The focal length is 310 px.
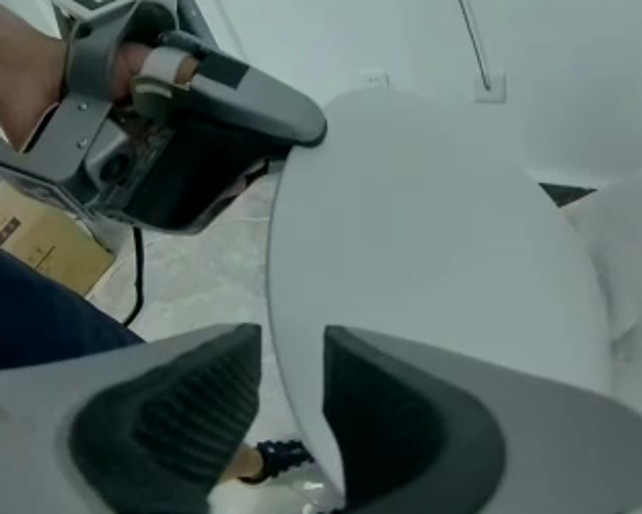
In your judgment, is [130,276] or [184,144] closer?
[184,144]

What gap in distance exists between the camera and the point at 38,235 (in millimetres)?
1097

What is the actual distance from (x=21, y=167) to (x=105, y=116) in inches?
1.92

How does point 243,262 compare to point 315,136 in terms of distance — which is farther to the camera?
point 243,262

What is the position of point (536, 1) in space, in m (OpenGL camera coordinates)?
(0.527, 0.545, -0.486)

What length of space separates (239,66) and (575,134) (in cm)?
100.0

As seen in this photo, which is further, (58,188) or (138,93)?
(138,93)

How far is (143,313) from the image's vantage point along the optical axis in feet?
4.009

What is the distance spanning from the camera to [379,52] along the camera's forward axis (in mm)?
796

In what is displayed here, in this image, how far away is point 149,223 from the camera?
167 millimetres

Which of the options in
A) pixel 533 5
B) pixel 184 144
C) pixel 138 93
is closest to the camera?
pixel 138 93

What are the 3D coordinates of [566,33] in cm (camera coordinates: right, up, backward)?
(61.3, 47.8, -51.4)

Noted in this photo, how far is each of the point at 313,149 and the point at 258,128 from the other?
0.108ft

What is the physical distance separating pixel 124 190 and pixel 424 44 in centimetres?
88.3

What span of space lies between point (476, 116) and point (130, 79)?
0.970 metres

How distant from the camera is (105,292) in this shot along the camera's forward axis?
1348 millimetres

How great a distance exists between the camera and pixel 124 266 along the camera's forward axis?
1.427 metres

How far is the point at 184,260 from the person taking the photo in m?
1.339

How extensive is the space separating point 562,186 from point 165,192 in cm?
113.4

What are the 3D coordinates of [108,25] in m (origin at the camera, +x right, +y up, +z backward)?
(-0.108, 0.110, -0.105)

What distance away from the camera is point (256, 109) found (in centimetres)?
14.1

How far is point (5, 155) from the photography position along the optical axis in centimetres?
10.1

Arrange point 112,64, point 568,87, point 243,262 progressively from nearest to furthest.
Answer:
point 112,64
point 568,87
point 243,262
